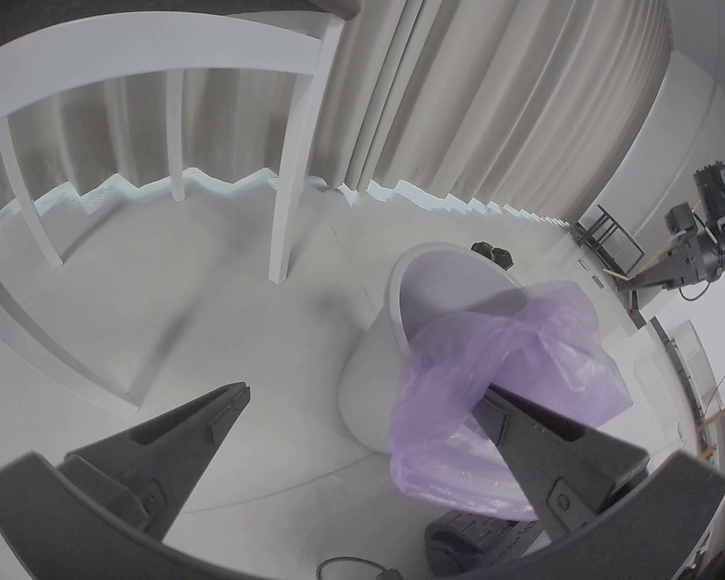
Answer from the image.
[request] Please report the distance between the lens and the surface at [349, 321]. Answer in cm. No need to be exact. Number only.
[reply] 45
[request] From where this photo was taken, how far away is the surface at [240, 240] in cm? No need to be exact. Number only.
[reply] 47
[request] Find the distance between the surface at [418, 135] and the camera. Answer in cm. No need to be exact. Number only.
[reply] 68
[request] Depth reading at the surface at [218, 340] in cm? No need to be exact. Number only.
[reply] 33
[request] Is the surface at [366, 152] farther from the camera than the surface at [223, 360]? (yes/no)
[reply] Yes
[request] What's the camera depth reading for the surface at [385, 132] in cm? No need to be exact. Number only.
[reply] 59
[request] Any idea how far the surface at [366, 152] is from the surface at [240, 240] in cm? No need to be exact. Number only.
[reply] 44
